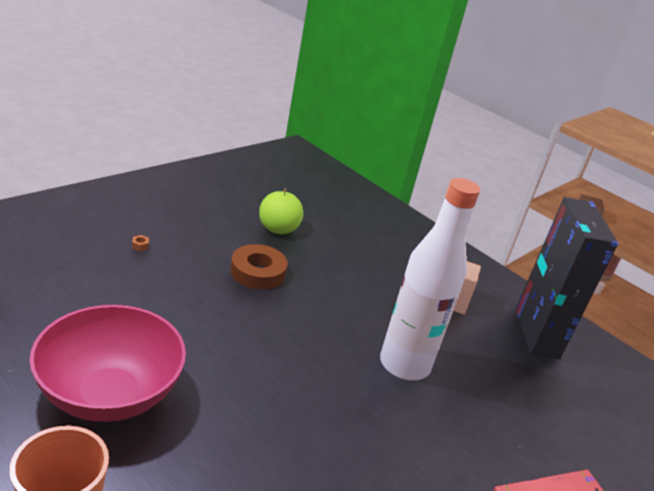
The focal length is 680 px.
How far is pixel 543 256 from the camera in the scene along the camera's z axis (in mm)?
839

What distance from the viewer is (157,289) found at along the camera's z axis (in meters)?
0.798

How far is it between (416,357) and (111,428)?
317mm

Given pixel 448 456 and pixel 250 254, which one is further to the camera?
pixel 250 254

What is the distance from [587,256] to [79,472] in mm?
552

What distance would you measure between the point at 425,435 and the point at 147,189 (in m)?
0.538

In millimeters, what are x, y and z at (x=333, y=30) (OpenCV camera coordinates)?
(17, -559, 1760)

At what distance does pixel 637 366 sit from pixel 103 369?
635 millimetres

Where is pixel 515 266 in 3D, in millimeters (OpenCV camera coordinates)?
(433, 48, 1556)

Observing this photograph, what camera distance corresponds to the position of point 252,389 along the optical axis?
2.281 feet

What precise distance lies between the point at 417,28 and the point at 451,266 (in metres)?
1.045

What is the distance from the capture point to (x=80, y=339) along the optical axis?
2.213ft

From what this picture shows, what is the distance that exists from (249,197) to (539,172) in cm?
68.0

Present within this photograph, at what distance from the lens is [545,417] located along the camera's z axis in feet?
2.427

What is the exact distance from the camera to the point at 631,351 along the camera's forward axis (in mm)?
871

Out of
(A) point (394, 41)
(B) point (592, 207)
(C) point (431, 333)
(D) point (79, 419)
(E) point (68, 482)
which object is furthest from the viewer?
(A) point (394, 41)

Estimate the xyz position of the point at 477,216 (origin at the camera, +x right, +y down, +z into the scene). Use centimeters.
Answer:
(64.6, -12.5, 290.1)

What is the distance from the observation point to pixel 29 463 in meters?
0.498

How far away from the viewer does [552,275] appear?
801 millimetres

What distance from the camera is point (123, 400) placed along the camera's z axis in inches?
25.46

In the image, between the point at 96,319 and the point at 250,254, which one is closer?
the point at 96,319

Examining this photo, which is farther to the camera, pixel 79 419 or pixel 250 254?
pixel 250 254

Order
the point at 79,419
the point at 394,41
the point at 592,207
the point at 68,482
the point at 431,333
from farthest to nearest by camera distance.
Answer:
the point at 394,41
the point at 592,207
the point at 431,333
the point at 79,419
the point at 68,482
